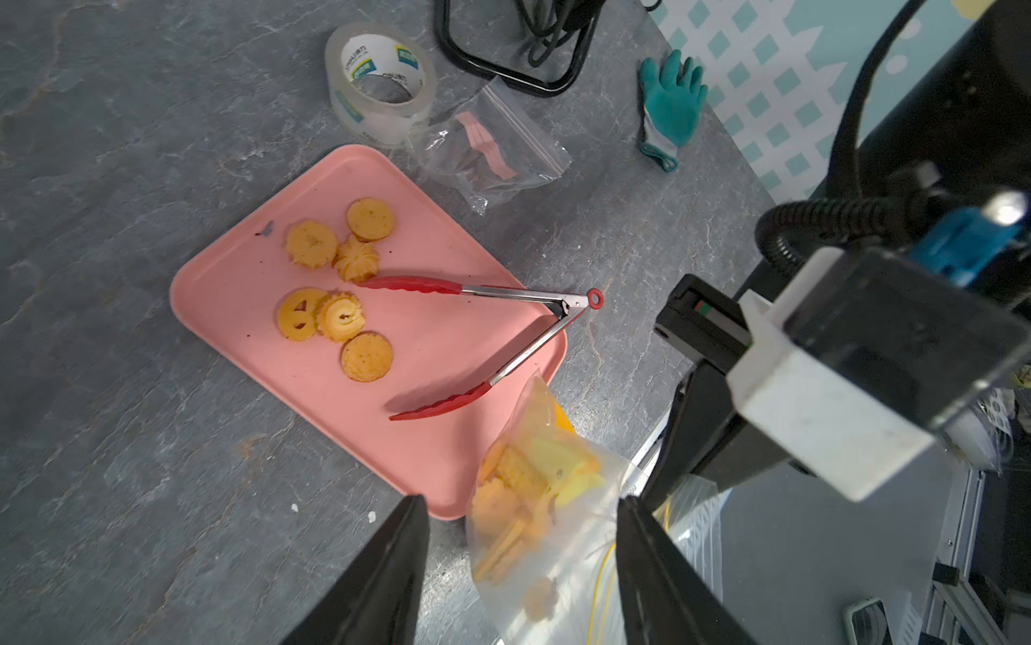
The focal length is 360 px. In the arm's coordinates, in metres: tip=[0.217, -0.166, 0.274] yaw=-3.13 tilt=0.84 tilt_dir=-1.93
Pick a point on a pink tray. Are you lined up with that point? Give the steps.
Pink tray: at (456, 337)
Spot straight below the gripper: (413, 455)
Gap right in the image ~ 0.034 m
Gap up in the image ~ 0.105 m
Image right, in the arm's axes = (cos(yaw), sin(yaw)) = (cos(-3.13), sin(-3.13)) = (-1.000, -0.012)
Image up, in the arm's axes = (-sin(yaw), cos(yaw)) = (0.012, -1.000)
Move = gap right * image right + gap up * image up = 0.034 * (-1.000, -0.012) + 0.105 * (0.012, -1.000) = (-0.033, -0.105) m
Goal = tip + move = (0.217, -0.166) + (-0.033, -0.105) = (0.184, -0.271) m
Distance to move = sqrt((-0.033)**2 + (-0.105)**2) = 0.110 m
Lined up (within 0.02 m)? 0.110 >= 0.02, so no
